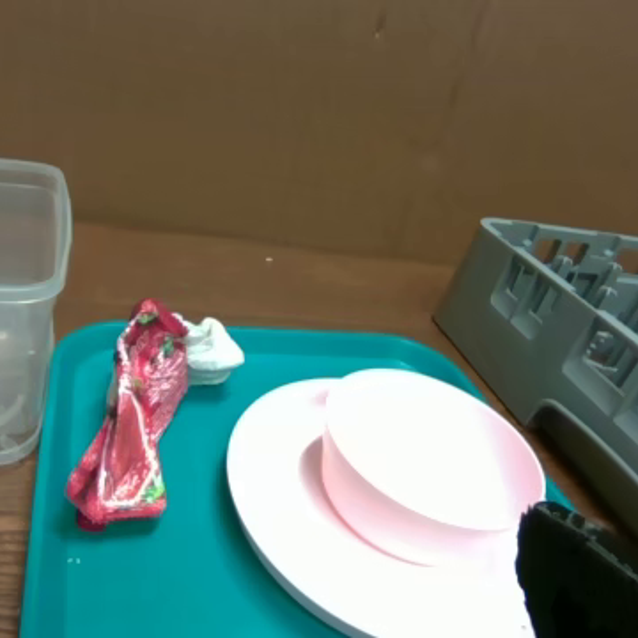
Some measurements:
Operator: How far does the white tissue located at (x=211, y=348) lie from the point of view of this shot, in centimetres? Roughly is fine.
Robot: 37 cm
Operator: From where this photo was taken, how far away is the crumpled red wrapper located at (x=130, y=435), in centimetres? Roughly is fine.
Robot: 30 cm
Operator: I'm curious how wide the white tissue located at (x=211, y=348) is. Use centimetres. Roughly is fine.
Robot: 3 cm
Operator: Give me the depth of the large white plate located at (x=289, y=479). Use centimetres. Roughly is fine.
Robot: 32 cm
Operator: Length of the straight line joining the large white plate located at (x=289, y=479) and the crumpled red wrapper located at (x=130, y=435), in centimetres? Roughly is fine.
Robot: 9 cm
